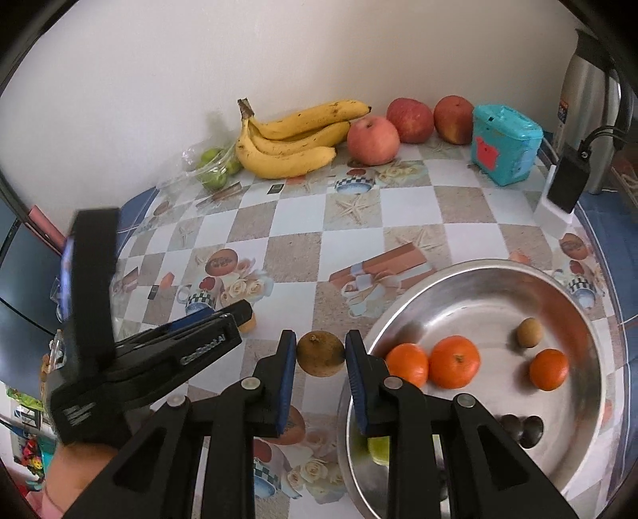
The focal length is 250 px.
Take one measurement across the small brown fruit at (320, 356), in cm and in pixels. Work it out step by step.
Actual span: about 2.5 cm
Opposite edges: (320, 330), (320, 377)
Span in pixels = 377 - 330 = 47 px
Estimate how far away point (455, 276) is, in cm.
16.9
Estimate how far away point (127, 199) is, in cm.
59.1
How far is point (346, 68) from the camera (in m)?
0.30
